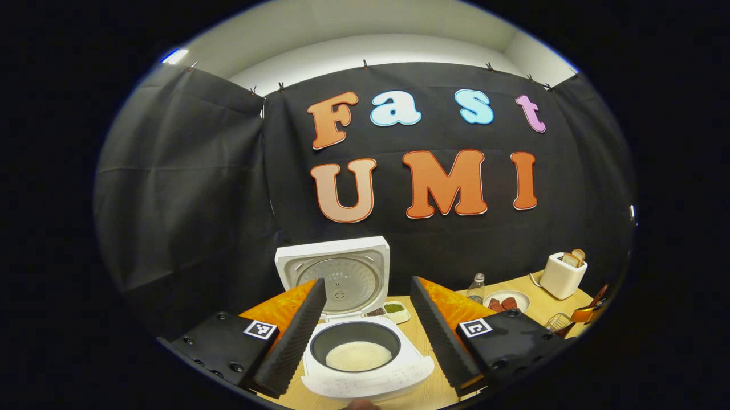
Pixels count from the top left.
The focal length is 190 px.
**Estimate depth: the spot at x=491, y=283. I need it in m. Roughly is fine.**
0.62 m, roughly.

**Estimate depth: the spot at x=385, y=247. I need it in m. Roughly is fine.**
0.35 m, roughly.

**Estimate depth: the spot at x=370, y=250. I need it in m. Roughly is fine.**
0.35 m, roughly.

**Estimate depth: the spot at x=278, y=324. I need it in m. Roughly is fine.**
0.07 m, roughly.

